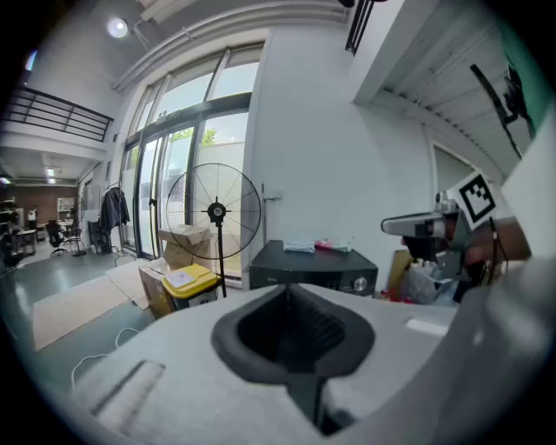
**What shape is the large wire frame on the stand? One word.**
Round

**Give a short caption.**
Bright workshop with tall windows

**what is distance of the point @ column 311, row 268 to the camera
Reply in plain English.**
The point @ column 311, row 268 is at a depth of 51.9 cm.

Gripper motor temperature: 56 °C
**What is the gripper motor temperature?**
The gripper motor temperature is 56 °C.

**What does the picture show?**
A fisheye view of a high-ceilinged workshop with tall windows, a big wire wheel-like frame on a stand, cardboard boxes and a dark cabinet behind a pale surface.

